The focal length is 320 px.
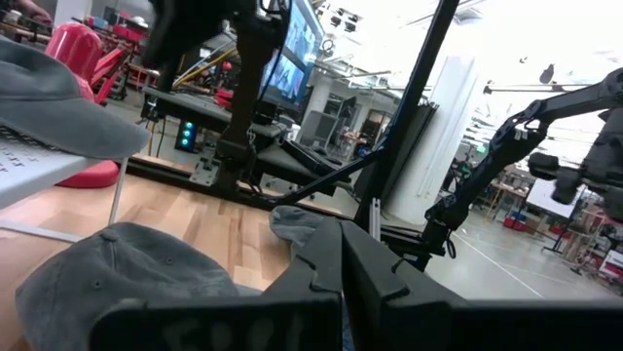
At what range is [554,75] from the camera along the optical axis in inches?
161.73

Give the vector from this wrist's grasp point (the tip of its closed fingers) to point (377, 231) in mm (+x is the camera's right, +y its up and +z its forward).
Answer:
(151, -116, 696)

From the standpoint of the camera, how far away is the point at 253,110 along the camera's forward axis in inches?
26.31

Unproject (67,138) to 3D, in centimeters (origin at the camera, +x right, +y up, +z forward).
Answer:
(-21.9, 3.5, 27.7)

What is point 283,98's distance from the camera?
1361 millimetres

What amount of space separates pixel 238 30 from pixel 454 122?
417.8 centimetres

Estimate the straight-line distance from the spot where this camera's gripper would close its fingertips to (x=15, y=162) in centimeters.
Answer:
26.1

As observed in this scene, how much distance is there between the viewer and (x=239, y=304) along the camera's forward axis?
36 millimetres

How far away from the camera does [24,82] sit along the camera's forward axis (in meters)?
0.263

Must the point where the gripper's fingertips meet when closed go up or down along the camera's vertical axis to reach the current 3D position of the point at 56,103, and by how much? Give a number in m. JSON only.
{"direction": "up", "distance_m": 0.085}

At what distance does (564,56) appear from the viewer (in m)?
3.968

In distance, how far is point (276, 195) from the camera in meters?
0.868

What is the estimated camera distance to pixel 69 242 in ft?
1.330

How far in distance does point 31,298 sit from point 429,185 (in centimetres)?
452.5

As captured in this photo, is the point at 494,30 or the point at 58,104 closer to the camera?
the point at 58,104

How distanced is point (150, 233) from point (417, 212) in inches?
174.59

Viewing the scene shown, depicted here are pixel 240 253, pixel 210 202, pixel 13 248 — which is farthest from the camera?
pixel 210 202

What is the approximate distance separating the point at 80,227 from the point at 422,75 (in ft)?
2.484

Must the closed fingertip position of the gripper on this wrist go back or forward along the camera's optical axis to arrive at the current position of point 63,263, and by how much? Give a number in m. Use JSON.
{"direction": "forward", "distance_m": 0.163}

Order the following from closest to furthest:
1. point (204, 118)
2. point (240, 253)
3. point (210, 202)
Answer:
point (240, 253) < point (210, 202) < point (204, 118)

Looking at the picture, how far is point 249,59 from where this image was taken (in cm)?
59.9

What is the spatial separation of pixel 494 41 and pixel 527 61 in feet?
1.904

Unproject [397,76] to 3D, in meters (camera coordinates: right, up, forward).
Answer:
(1.360, 1.661, 5.126)

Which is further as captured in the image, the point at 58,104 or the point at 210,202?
the point at 210,202

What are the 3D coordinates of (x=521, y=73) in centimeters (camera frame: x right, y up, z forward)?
(282.9, 143.2, 426.2)

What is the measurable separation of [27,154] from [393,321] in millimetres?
313

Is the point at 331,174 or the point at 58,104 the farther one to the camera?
the point at 331,174
